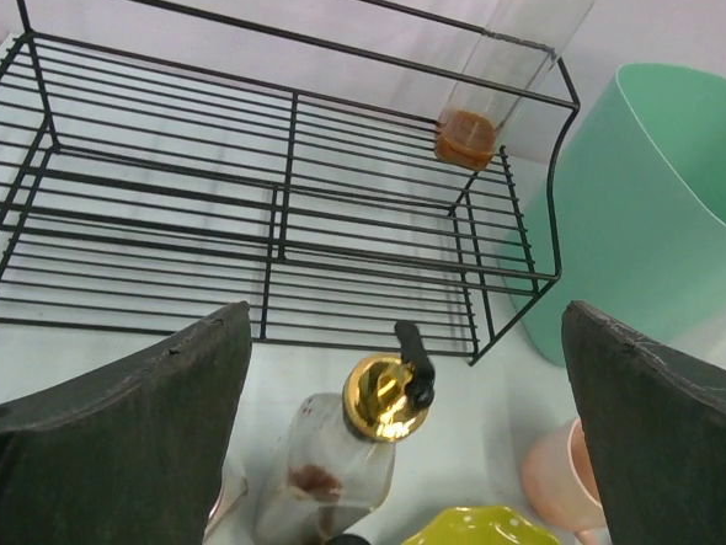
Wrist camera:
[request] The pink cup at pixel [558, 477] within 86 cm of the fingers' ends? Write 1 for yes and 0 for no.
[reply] 1
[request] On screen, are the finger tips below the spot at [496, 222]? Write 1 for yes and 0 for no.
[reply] 1
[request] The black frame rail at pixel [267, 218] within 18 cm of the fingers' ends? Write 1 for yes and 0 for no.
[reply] 0
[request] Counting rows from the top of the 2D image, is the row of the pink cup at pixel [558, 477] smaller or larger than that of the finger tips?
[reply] larger
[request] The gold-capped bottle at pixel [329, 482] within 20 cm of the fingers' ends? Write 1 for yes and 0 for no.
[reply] 1
